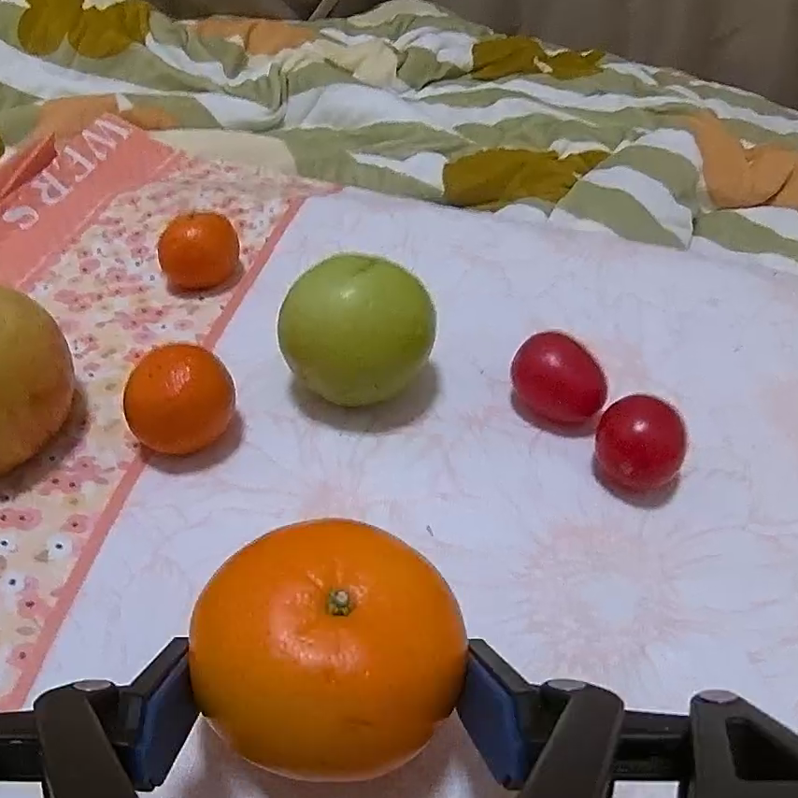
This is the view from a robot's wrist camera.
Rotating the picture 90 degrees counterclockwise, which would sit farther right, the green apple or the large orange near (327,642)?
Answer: the large orange
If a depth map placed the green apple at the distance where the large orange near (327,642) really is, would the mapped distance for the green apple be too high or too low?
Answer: too low
